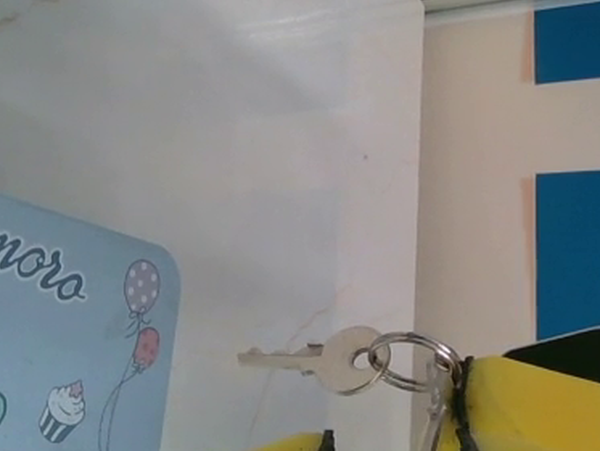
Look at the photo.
- Looking at this photo, is pixel (436, 408) farther from the camera than pixel (237, 260)? Return JSON.
- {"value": false}
- Ranking pixel (176, 356) and pixel (156, 409) by distance from the camera, which comes out farther? Return JSON.
- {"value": "pixel (176, 356)"}
- Does pixel (356, 108) lie farther from the camera than pixel (148, 165)? Return JSON.
- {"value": true}
- Please report the distance between the lens and pixel (119, 53). I need it in cm. Return JSON.
- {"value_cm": 31.3}
- distance from pixel (148, 165) to pixel (436, 408)? I need it in cm. Return JSON.
- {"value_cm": 25.0}
- Can you measure pixel (356, 108) to pixel (156, 409)? I need it in cm. Return JSON.
- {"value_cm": 40.1}
- Distance, pixel (176, 356) to pixel (237, 260)? I need it in cm. Return JSON.
- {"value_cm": 7.5}
